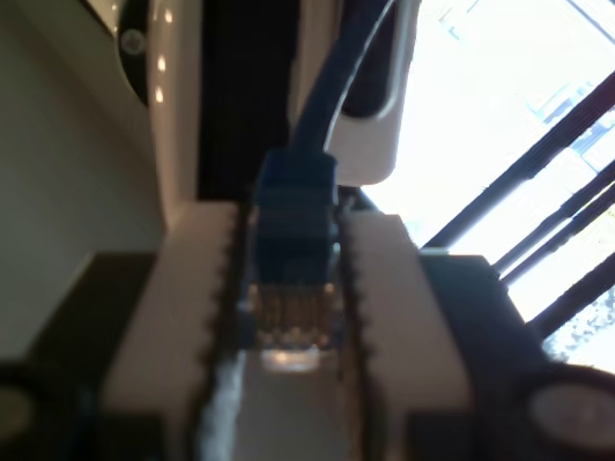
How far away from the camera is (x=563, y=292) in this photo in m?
2.442

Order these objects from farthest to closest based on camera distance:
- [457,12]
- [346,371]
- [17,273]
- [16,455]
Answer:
1. [457,12]
2. [17,273]
3. [346,371]
4. [16,455]

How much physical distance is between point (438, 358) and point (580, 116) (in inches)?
102.33

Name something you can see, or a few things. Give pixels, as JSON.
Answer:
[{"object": "cable", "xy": [295, 236]}]

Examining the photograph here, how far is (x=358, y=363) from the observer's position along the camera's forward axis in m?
0.080

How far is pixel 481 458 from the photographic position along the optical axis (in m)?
0.068

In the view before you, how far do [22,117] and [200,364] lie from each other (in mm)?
2354

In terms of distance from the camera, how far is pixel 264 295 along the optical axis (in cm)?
10.6

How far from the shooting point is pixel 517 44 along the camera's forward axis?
8.354ft

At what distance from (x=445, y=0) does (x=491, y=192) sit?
2.406 ft

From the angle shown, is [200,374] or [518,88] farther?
[518,88]

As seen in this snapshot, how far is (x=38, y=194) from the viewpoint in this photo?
219.8 cm

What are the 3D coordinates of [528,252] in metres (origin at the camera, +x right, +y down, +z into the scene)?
(0.781, 0.077, 2.502)

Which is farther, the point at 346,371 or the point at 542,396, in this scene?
the point at 346,371

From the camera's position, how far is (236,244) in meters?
0.107

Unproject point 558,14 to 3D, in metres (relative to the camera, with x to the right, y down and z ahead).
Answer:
(0.886, -0.762, 2.508)

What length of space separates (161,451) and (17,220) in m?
2.244

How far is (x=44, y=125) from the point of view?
7.443 ft
